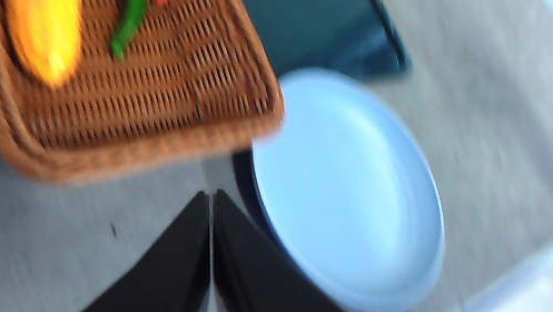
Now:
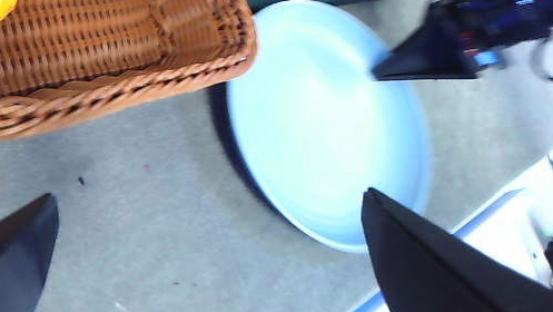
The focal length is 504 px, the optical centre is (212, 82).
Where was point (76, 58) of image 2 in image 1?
[117, 118]
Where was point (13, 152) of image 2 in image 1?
[56, 200]
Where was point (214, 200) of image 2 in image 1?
hidden
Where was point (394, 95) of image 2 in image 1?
[415, 172]
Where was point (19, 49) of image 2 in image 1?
[69, 108]
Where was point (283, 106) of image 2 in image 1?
[305, 176]
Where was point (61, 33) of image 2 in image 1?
[106, 96]
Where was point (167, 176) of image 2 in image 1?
hidden
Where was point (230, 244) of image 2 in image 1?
hidden
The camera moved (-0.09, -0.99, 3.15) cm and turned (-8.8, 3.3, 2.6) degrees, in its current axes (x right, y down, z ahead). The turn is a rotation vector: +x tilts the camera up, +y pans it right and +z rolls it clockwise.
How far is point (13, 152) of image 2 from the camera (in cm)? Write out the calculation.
Match in image 1: (56, 200)
Lens distortion: small
Corrected for the turn = (56, 200) rotated by (8.8, -3.3, -2.6) degrees = (32, 130)
Parallax in y = 130 − 152 = -22 px
Pixels from centre = 130 − 82 = 48 px
Depth = (focal length × move down − pixels from centre × move ahead) ÷ parallax = (504 × (-0.99) − 48 × 3.15) ÷ (-22) = (-498.96 − 151.2) ÷ (-22) = -650.16 ÷ (-22) = 29.6 cm
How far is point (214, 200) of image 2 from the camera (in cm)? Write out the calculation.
Match in image 1: hidden, so can't triangulate
Depth by eye ≈ 34.2 cm
